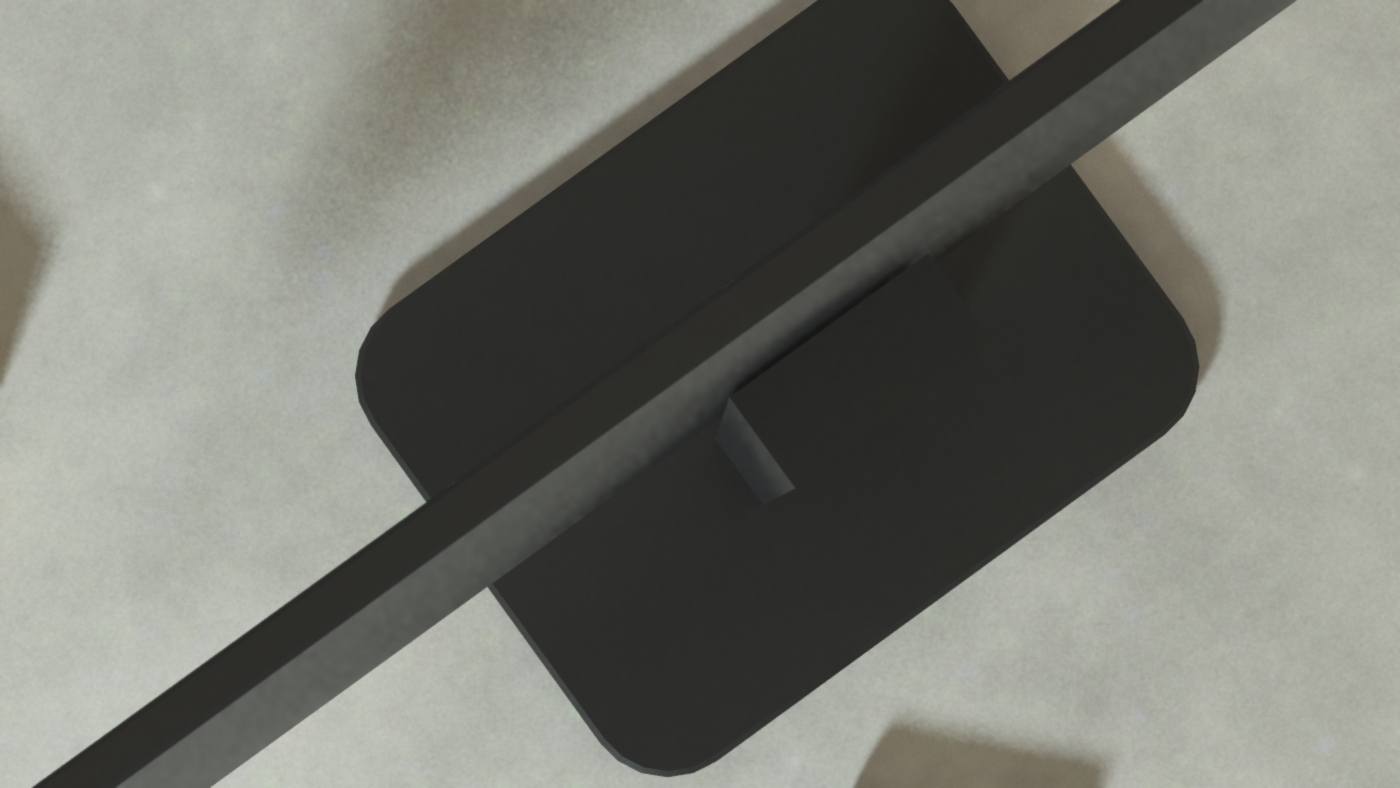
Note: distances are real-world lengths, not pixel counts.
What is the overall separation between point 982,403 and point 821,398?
10.90 inches

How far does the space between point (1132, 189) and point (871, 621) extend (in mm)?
156

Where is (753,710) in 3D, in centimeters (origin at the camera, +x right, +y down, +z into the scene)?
(1.6, 9.6, 100.7)

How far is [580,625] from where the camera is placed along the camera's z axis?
39.67 inches

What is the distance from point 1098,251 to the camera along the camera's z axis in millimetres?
1014

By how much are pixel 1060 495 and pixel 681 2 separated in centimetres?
19.1

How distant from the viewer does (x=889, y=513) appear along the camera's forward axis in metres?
1.010

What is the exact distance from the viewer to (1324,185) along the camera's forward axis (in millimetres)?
1026

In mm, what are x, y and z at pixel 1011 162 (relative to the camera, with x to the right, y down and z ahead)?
(59, -44, 630)

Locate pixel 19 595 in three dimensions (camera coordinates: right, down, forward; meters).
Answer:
(-0.208, 0.062, 1.017)

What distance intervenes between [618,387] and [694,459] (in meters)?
0.470

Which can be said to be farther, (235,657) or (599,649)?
(599,649)

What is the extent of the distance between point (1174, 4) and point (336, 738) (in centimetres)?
53.5

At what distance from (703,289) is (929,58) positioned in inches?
3.90

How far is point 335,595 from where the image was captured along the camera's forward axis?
539mm

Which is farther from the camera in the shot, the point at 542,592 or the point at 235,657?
the point at 542,592

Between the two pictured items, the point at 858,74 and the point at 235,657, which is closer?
the point at 235,657

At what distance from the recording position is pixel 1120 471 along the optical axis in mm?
1021

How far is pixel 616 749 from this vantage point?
100.6cm

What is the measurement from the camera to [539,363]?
1.011m

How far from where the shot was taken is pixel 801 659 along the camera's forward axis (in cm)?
100.8
